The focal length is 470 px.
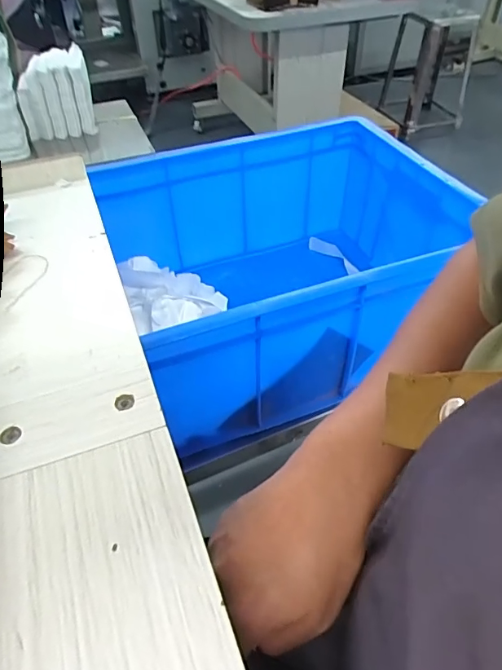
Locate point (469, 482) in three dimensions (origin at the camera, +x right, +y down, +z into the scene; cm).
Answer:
(6.3, 4.3, 13.6)

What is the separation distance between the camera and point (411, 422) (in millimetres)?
182

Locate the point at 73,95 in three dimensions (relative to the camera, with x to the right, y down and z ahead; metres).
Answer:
(-0.528, -0.713, 1.405)

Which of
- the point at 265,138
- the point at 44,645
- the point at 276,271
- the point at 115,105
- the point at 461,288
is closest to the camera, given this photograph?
the point at 44,645

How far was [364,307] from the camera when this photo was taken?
49.3 cm

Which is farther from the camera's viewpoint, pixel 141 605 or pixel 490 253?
pixel 490 253

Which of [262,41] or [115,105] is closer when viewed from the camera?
[115,105]

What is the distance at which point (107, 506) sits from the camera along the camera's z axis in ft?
0.81

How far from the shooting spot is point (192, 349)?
42.8cm

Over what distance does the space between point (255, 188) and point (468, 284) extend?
0.48 metres

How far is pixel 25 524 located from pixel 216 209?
22.86 inches

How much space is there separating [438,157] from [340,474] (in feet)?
8.21

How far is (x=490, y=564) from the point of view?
0.12 meters

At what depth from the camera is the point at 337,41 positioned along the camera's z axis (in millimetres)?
1816

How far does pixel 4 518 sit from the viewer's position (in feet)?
0.80

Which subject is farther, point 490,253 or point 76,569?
point 490,253

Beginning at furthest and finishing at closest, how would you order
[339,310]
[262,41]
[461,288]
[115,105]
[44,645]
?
[262,41] > [115,105] > [339,310] > [461,288] > [44,645]

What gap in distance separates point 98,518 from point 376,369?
186 millimetres

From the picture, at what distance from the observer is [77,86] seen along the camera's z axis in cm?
139.8

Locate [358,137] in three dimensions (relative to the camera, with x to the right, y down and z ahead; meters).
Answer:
(0.164, -0.303, 0.723)

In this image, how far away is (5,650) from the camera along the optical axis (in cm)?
20.3

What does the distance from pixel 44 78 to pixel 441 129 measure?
6.626ft

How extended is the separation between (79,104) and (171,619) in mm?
1544
